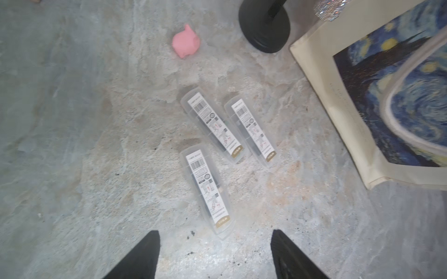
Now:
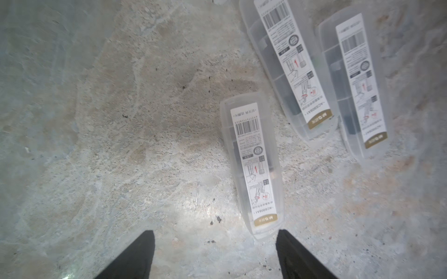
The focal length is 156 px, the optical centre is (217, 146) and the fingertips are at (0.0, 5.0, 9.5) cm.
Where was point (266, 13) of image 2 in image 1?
[195, 105]
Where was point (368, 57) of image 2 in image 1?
[251, 116]
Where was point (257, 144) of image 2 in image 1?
[206, 173]
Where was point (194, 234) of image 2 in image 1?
[176, 251]
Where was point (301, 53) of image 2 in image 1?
[217, 120]
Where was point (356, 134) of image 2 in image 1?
[260, 155]
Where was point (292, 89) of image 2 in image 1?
[218, 138]
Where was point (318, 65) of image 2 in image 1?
[229, 124]
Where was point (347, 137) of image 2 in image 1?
[257, 157]
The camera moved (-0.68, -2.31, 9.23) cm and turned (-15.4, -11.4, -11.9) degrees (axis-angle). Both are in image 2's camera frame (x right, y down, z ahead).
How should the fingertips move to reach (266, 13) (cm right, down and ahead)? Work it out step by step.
In image 1: (195, 105)
Lens distortion: small
Without the rotation = (195, 105) rotated by (15.4, 11.4, 11.9) degrees = (240, 55)
Shift in y = 55 - 13 = 42 px
Pixels from centre = 55 - 146 = -91 px
Depth = (focal length · move down - pixels from centre · move ahead) / shift = (156 · (-2.31) - (-91) · 9.23) / 42 = (-360.36 - (-839.93)) / 42 = 479.57 / 42 = 11.4 cm
Right of the camera ≈ 3.6 cm
Down from the camera ≈ -9.1 cm
From the fingertips = (right, down, depth) - fingertips = (3.6, -9.1, 11.4) - (0.0, 5.0, 9.5) = (3.6, -14.1, 1.9) cm
Is that point where the fingertips would close? no
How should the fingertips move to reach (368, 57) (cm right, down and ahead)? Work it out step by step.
In image 1: (251, 116)
Lens distortion: small
Without the rotation = (251, 116) rotated by (15.4, 11.4, 11.9) degrees = (302, 78)
Shift in x = 302 - 368 = -66 px
Pixels from centre = 302 - 217 = 85 px
Depth = (focal length · move right - pixels from centre · move ahead) / shift = (156 · (-0.68) - 85 · 9.23) / (-66) = (-106.08 - 784.55) / (-66) = -890.63 / (-66) = 13.5 cm
Right of the camera ≈ 13.1 cm
Down from the camera ≈ -7.3 cm
From the fingertips = (right, down, depth) - fingertips = (13.1, -7.3, 13.5) - (0.0, 5.0, 9.5) = (13.1, -12.3, 4.0) cm
Is that point where the fingertips would close? no
